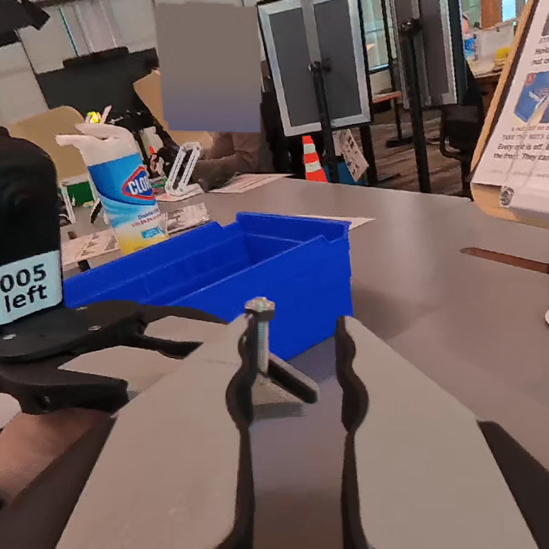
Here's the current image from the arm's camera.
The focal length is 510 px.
farthest of the surface at column 545, row 536 and the surface at column 469, row 384 - the surface at column 469, row 384
camera-to-surface at column 286, row 463 distance - 33.3 centimetres
which nearer the surface at column 180, row 394 vs the surface at column 43, row 507 - the surface at column 43, row 507
